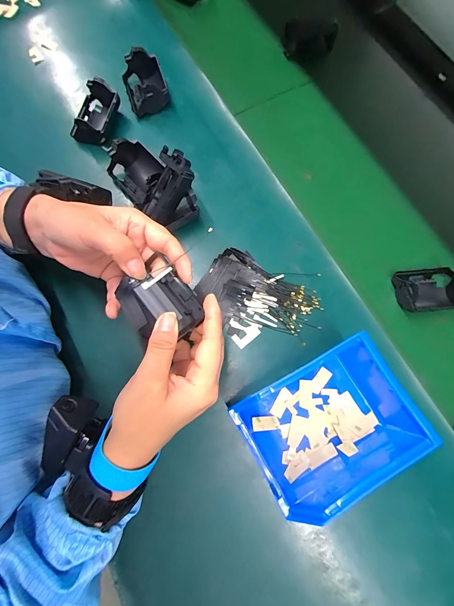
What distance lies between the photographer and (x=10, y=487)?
0.212 meters

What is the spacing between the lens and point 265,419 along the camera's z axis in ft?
0.991

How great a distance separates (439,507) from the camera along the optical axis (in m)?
0.288

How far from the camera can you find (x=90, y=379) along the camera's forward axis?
32.1 centimetres

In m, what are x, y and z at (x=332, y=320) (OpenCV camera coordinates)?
(0.119, 0.020, 0.335)

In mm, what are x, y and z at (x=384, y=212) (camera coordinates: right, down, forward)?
(213, -122, 401)

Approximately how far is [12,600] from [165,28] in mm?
669

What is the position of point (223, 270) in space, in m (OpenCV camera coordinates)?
(-0.004, -0.036, 0.335)

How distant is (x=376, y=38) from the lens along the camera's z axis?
47.6cm

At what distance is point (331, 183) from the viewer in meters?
0.426

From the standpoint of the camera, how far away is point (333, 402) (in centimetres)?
30.8

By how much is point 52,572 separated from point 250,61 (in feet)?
2.092

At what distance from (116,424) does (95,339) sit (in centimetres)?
17.1

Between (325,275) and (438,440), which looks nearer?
(438,440)

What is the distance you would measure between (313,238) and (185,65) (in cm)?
31.9

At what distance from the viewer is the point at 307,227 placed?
1.190 feet

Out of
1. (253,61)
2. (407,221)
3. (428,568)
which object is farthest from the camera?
(253,61)

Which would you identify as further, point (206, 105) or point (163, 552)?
point (206, 105)

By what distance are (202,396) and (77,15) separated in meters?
0.628

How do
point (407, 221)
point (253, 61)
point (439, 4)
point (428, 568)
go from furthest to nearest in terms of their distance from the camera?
point (439, 4) > point (253, 61) > point (407, 221) > point (428, 568)

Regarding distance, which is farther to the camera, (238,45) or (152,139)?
(238,45)

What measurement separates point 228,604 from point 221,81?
642 mm

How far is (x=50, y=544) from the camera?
0.725 feet
